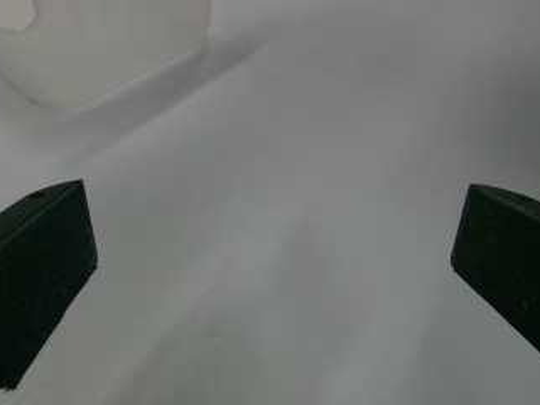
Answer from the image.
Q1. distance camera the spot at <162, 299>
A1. 145 millimetres

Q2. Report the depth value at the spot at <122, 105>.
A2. 210 millimetres

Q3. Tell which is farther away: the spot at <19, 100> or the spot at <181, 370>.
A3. the spot at <19, 100>

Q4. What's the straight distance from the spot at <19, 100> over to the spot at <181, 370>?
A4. 182 millimetres

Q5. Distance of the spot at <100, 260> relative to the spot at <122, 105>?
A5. 102 millimetres

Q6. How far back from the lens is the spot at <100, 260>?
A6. 151 millimetres

